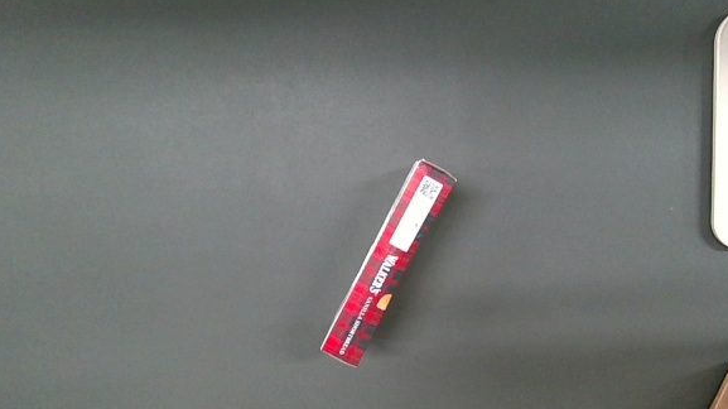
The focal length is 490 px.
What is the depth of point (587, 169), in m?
0.548
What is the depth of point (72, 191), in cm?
54.6
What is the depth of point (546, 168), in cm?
54.7
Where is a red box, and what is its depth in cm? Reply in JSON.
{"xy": [427, 188], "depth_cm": 46.9}
